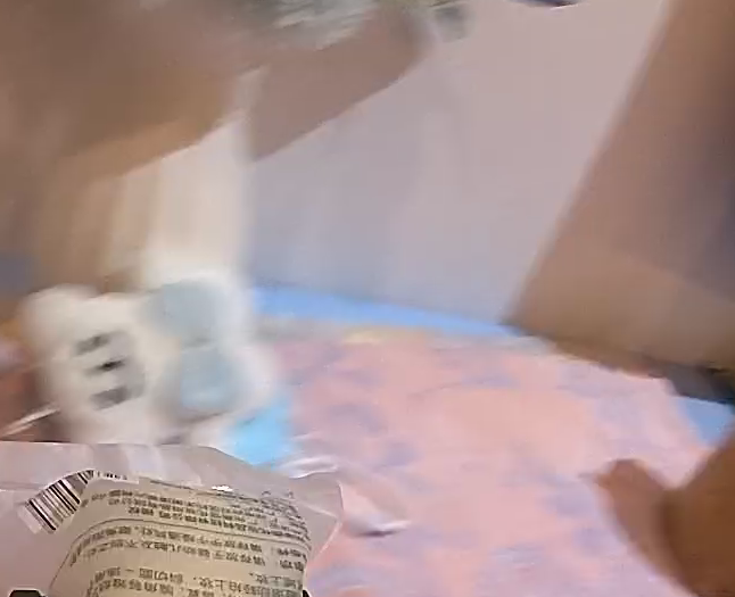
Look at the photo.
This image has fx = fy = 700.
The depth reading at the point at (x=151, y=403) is 0.221 m.
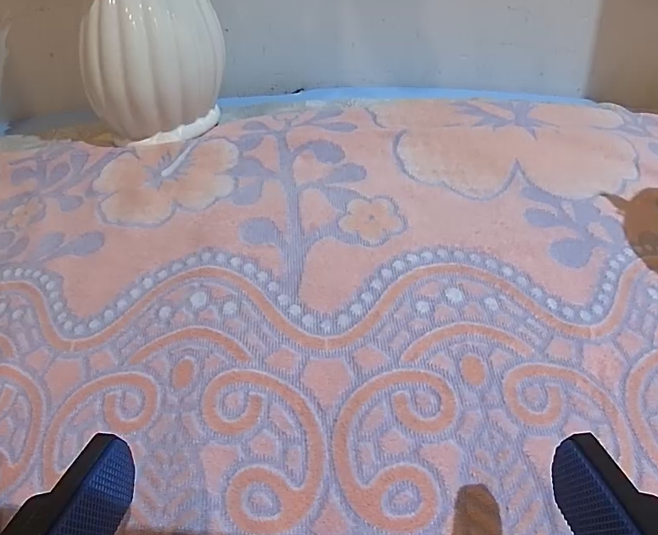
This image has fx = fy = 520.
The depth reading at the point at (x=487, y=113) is 0.302 m.
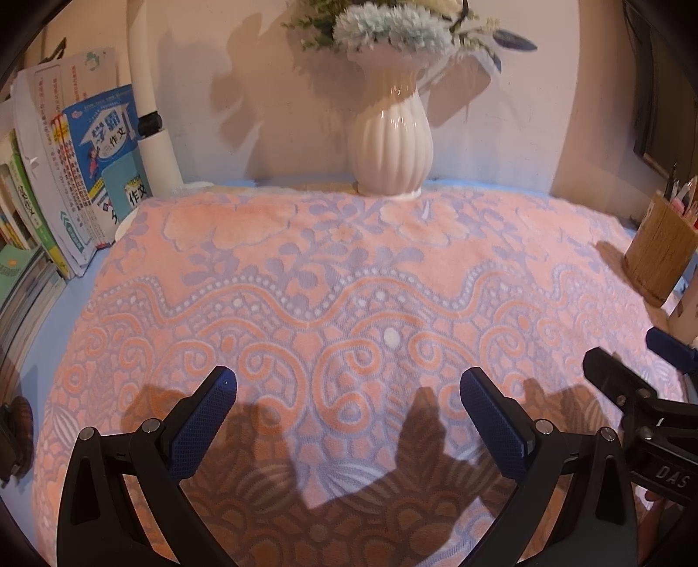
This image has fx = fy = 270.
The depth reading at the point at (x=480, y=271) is 0.195 m.
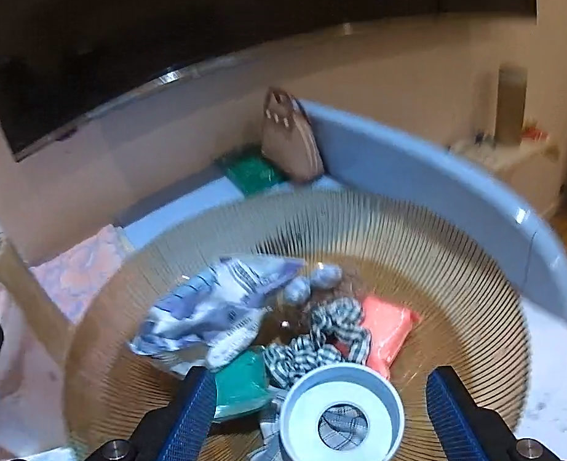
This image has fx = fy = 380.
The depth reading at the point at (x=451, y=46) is 0.688 m.
